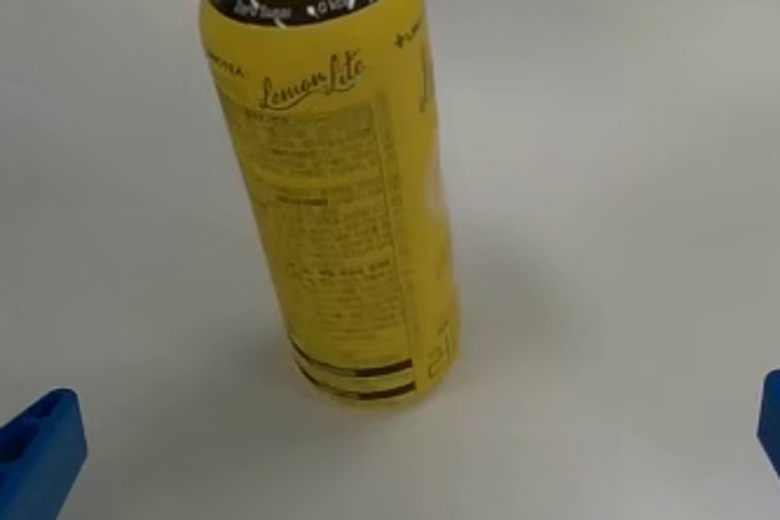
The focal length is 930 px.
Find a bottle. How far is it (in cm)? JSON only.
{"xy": [319, 57], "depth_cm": 23.4}
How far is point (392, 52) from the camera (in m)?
0.243
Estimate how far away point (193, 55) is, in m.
0.525
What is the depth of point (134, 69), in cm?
51.7
